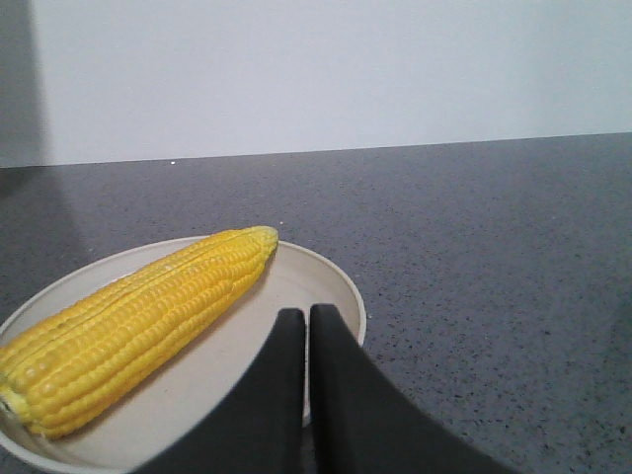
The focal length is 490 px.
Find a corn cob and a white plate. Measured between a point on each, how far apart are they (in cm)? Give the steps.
Corn cob: at (80, 359), depth: about 21.4 cm
White plate: at (185, 389), depth: about 24.2 cm
Gap across the image: about 4.5 cm
Depth gap = 24.2 - 21.4 = 2.8 cm
Straight-line distance = sqrt(gap across the image^2 + depth gap^2) = sqrt(4.5^2 + 2.8^2) = 5.3 cm
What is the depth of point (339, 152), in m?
0.604
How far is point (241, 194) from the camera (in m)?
0.490
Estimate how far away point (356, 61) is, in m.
0.615
